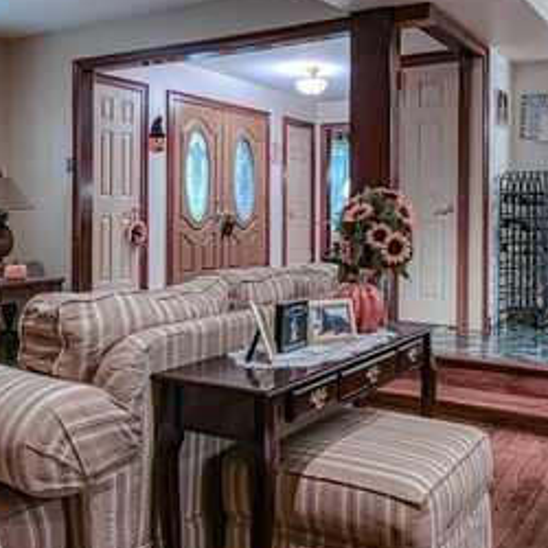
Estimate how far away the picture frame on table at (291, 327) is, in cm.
202.5
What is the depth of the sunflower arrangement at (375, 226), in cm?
243.4
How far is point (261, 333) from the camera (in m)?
1.93
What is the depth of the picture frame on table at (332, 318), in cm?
215.8
